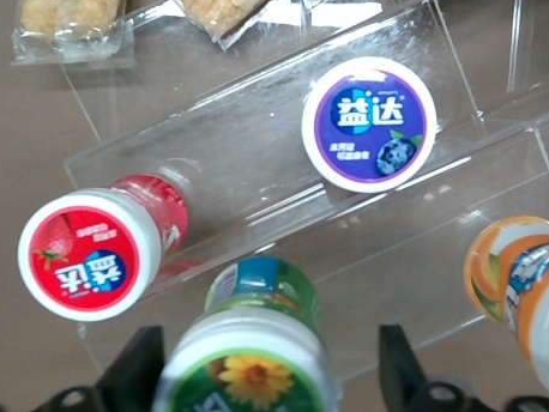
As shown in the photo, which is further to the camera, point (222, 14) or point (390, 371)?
point (222, 14)

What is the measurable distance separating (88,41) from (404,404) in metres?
0.29

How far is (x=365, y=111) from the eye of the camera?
18.0cm

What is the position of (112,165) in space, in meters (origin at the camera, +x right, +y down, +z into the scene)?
(-0.124, -0.031, 0.362)

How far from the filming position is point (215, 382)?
138 millimetres

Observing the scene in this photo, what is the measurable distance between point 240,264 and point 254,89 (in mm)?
179

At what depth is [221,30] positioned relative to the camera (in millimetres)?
296

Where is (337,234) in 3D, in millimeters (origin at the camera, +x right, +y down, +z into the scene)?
(50, 22, 362)

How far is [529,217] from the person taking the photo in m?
0.20

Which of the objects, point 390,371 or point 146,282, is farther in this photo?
point 146,282

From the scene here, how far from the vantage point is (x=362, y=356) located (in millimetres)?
378

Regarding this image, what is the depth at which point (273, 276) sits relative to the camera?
0.615 ft

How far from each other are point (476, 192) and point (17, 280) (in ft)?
1.21

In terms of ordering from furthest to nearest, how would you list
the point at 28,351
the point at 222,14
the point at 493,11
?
1. the point at 28,351
2. the point at 493,11
3. the point at 222,14

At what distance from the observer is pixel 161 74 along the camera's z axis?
348 mm

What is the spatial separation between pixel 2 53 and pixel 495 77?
1.224 ft

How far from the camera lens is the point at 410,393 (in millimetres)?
107

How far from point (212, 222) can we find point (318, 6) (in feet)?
0.60

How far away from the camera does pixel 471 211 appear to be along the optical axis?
0.35 m

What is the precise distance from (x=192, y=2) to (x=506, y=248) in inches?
9.52

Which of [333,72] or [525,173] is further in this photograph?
[525,173]

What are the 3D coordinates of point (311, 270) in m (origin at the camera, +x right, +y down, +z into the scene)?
(0.029, 0.050, 0.367)

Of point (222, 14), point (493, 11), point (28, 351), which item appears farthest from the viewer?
point (28, 351)
